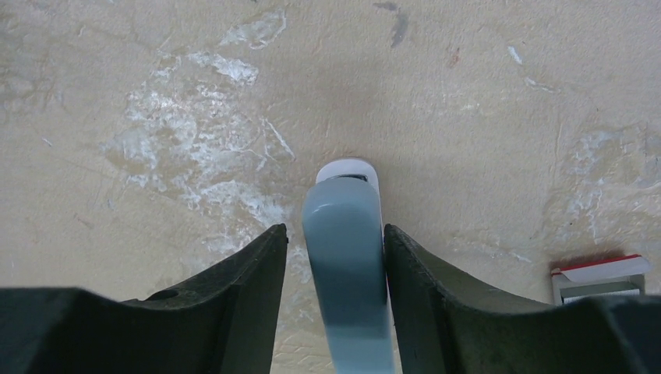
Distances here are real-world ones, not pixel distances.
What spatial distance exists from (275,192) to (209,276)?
0.291 feet

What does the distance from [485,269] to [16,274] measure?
0.264 meters

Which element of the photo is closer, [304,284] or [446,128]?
[446,128]

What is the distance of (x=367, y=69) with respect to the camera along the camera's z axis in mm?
156

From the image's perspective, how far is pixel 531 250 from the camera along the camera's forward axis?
0.566 ft

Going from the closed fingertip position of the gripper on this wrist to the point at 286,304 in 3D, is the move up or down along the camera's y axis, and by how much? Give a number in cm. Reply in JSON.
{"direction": "down", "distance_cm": 3.7}

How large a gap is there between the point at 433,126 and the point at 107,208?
17.6 centimetres

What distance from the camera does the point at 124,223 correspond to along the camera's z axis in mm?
182

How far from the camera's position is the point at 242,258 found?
0.333 ft

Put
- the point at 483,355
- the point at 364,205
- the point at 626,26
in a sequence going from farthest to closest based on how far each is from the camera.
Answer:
1. the point at 626,26
2. the point at 364,205
3. the point at 483,355

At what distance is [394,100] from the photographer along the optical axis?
0.159m

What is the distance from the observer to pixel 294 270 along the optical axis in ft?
0.600

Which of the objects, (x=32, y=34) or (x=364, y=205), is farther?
(x=32, y=34)

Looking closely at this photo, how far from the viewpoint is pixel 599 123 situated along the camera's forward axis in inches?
6.15

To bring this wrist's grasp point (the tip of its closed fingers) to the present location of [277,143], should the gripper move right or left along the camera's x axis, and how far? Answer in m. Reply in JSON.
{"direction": "left", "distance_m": 0.028}

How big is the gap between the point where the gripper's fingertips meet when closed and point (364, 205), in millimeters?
41

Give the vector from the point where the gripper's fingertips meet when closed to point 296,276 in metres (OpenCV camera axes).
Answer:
(-0.020, 0.020, 0.036)

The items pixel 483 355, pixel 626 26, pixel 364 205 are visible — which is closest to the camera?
pixel 483 355

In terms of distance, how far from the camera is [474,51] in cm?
15.2

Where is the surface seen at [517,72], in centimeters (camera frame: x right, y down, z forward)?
(8.3, -5.4, 15.3)

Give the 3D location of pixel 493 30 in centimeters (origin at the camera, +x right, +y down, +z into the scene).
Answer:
(7.0, -7.2, 14.9)

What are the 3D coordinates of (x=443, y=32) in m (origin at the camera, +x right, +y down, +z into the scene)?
(0.048, -0.071, 0.151)

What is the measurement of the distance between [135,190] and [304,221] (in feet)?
0.367

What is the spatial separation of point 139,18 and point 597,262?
255mm

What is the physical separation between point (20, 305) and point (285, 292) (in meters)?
0.160

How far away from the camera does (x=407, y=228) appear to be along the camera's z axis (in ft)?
0.570
